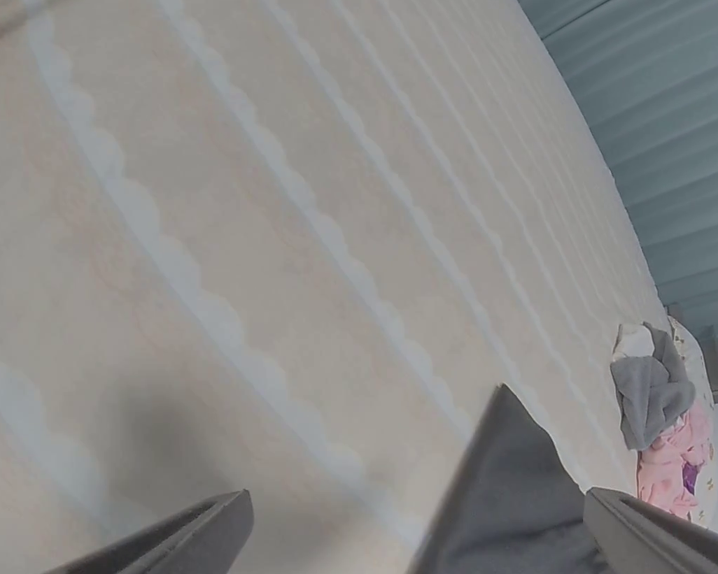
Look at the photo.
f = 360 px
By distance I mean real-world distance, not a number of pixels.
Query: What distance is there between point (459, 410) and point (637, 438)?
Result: ~401 millimeters
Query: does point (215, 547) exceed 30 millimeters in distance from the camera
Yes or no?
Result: Yes
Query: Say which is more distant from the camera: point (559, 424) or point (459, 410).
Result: Point (559, 424) is more distant.
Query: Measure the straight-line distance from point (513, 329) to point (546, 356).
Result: Somewhere around 65 millimeters.
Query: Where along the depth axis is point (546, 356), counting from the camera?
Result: 313 millimeters.
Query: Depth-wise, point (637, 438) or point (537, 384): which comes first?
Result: The nearer one is point (537, 384).
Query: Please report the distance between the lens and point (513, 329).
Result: Its depth is about 285 millimeters.
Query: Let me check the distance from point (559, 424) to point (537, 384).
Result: Straight line: 55 millimeters.
